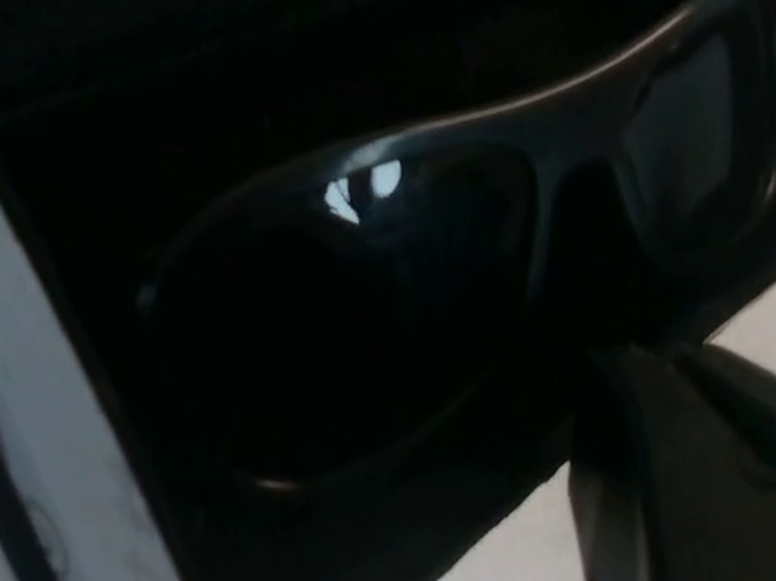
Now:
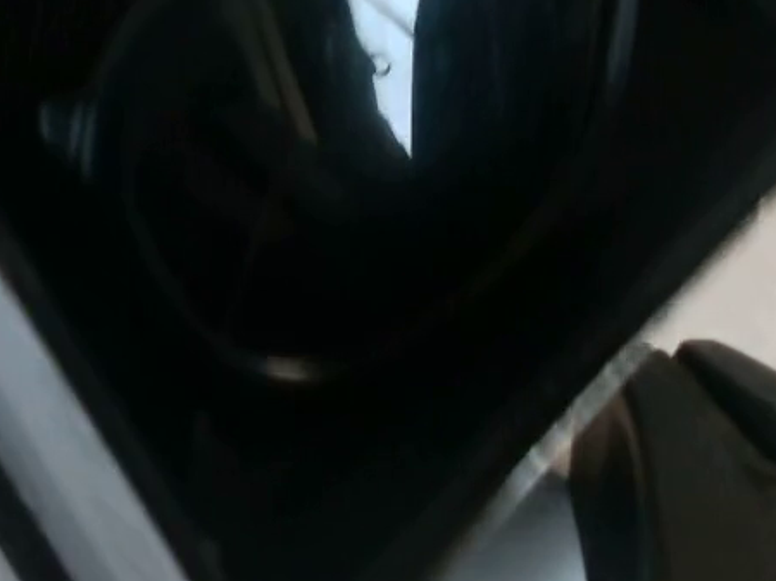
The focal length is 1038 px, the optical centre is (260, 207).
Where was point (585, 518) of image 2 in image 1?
on the gripper
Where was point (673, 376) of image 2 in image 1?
on the gripper
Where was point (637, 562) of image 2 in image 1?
on the gripper
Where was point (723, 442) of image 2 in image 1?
on the gripper
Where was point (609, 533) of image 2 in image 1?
on the gripper
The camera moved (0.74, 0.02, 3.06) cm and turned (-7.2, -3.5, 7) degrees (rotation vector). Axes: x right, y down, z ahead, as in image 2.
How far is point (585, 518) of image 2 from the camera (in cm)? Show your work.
In image 1: it moves with the camera, so can't triangulate
Estimated depth ≈ 10.8 cm
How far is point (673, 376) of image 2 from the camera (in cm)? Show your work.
In image 1: it moves with the camera, so can't triangulate
Estimated depth ≈ 10.3 cm
